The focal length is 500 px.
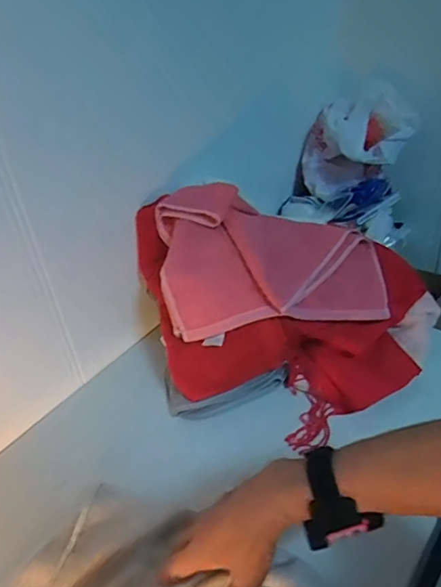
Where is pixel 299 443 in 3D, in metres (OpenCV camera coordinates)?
(0.102, 0.194, 0.652)

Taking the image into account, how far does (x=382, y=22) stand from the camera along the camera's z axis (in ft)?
2.64

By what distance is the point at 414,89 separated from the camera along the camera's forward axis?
0.96 m

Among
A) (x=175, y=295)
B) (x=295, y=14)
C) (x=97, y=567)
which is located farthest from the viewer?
(x=295, y=14)

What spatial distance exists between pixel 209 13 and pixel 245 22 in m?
0.10

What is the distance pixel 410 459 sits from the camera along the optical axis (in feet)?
1.21

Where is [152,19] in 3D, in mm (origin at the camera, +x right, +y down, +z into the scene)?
(-156, -629, 1136)

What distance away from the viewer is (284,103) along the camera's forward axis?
1119mm

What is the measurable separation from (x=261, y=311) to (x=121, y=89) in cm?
77.6

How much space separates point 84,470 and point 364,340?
1.467ft

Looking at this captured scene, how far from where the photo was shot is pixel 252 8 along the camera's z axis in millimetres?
994

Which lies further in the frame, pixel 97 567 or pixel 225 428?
pixel 225 428

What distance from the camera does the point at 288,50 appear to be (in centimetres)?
102.6

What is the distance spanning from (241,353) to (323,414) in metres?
0.14

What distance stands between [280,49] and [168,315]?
0.65m

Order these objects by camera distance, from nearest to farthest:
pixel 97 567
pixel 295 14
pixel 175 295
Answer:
pixel 97 567
pixel 175 295
pixel 295 14

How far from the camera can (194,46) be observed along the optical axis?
3.711 feet

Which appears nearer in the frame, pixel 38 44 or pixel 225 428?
pixel 225 428

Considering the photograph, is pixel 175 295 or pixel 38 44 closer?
pixel 175 295

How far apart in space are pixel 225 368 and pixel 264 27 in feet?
2.37

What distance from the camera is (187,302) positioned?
0.68 metres

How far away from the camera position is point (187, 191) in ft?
2.43

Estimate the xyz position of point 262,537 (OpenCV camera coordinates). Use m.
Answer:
(0.035, 0.203, 0.419)
